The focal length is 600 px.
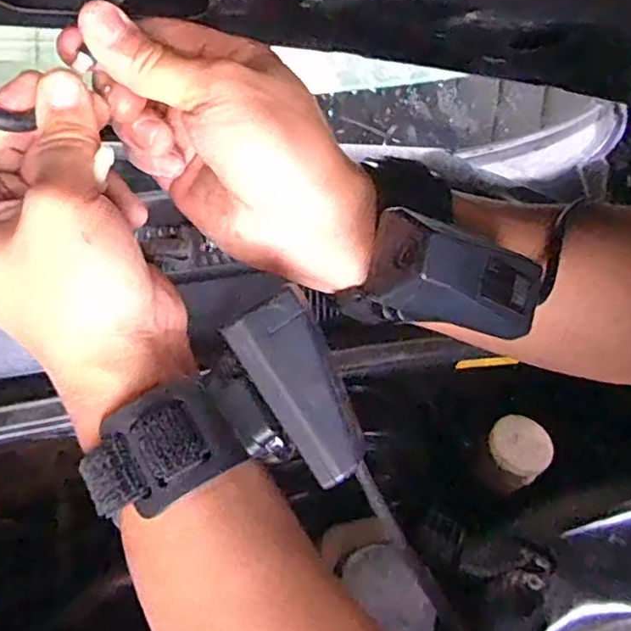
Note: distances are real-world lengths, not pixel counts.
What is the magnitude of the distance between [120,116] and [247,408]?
126mm

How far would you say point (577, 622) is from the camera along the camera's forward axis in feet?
1.328

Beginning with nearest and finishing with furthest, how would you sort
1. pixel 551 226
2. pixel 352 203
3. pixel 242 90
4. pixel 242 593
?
1. pixel 242 593
2. pixel 242 90
3. pixel 352 203
4. pixel 551 226

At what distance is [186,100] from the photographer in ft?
0.719

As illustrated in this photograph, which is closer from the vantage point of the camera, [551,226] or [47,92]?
[47,92]

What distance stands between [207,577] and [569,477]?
363mm

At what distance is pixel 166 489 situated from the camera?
19.0 cm

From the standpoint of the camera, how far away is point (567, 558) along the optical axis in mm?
437

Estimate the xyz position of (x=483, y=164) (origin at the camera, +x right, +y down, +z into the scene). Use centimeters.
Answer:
(14.7, -13.2, 52.6)

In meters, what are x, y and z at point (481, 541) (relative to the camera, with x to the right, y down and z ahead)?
(0.116, 0.158, 0.442)

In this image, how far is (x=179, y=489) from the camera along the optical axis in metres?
0.191

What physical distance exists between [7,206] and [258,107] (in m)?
0.096

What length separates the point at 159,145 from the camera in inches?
9.56

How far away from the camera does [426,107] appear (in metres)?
0.507

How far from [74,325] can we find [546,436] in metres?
0.405

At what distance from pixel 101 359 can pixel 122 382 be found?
0.035 ft

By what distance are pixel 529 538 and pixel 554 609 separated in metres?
0.047

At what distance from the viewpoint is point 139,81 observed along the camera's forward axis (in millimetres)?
219

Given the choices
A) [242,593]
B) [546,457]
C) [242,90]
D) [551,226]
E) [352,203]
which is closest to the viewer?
[242,593]

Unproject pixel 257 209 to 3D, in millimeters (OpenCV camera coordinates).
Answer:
(-23, -41, 230)

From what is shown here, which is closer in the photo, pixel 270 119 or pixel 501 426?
pixel 270 119

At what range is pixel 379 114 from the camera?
481mm
